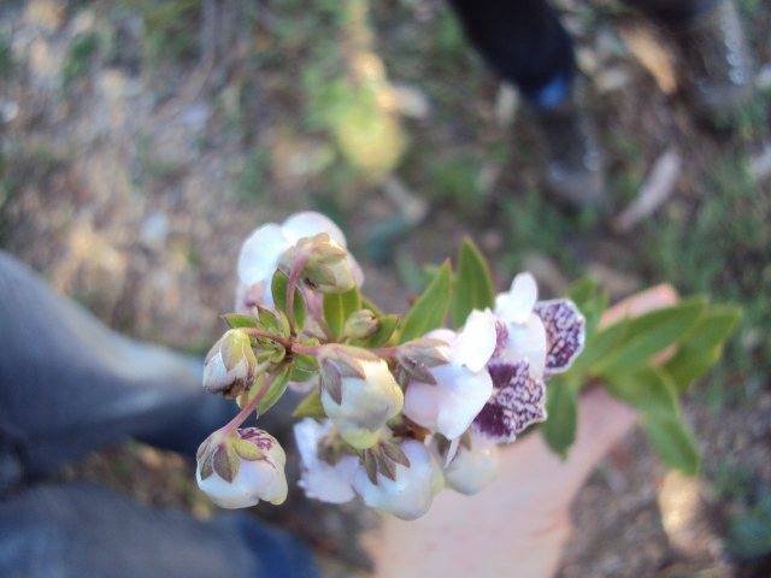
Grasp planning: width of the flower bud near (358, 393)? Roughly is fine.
2 cm
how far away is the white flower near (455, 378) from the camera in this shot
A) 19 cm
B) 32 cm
A)
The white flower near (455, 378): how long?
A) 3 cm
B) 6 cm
A)
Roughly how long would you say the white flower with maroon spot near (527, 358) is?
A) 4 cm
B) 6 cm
A)
